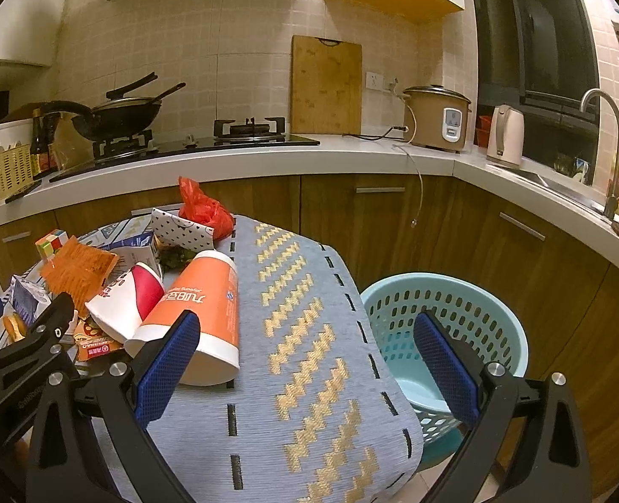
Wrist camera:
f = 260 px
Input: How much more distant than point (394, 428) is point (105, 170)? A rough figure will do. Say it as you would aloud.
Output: Twenty-five centimetres
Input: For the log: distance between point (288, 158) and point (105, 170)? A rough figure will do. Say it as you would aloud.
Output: Forty centimetres
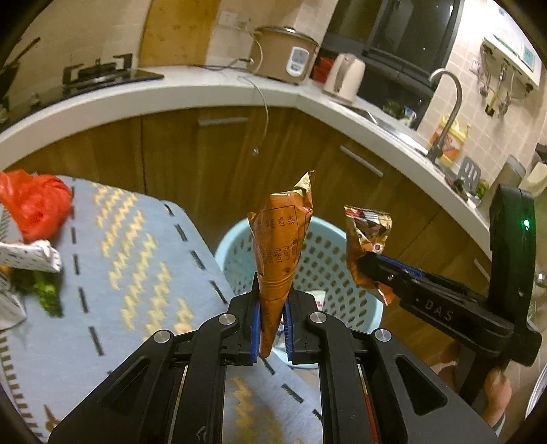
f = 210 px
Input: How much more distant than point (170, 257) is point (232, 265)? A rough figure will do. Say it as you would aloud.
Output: Sixteen centimetres
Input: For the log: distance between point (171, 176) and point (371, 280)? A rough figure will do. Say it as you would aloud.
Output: Forty-six centimetres
